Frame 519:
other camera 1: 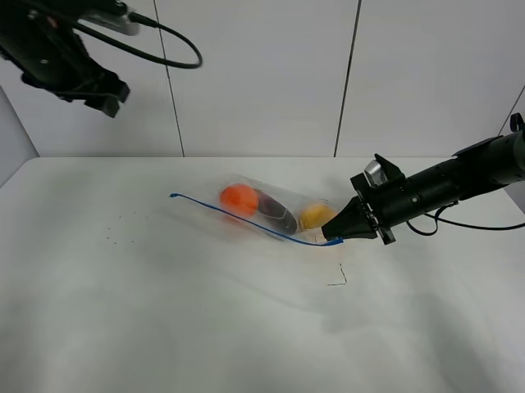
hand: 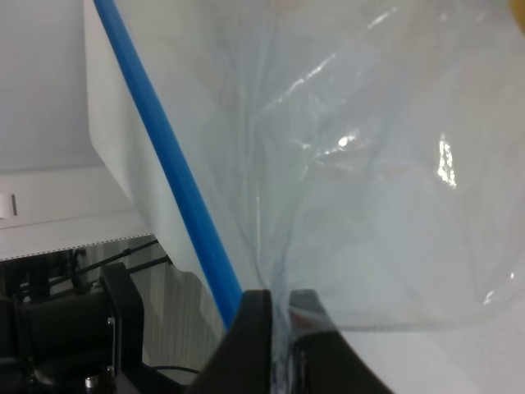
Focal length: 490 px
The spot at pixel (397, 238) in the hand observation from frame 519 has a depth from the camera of 278 mm.
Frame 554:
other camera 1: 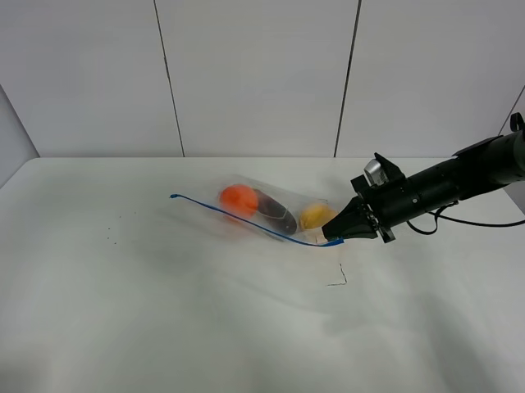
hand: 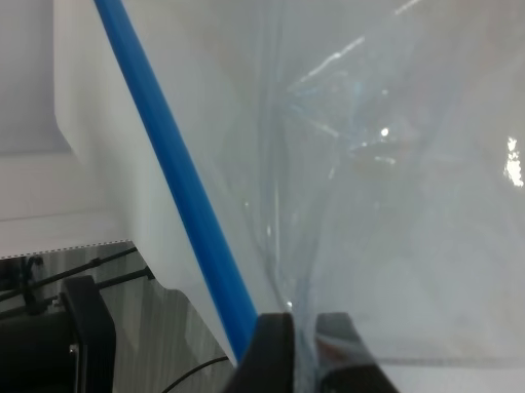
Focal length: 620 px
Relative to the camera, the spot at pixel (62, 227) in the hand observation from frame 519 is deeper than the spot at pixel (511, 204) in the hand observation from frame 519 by 990 mm.
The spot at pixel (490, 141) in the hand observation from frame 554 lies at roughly 248 mm from the camera.
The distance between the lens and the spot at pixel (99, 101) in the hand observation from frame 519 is 779 mm.
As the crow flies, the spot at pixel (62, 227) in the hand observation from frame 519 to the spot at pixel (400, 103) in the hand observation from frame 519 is 1101 mm.
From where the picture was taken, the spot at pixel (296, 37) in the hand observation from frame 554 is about 353 mm away.
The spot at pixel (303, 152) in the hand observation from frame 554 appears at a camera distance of 348 mm.
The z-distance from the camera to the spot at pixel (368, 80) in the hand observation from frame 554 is 306 mm.
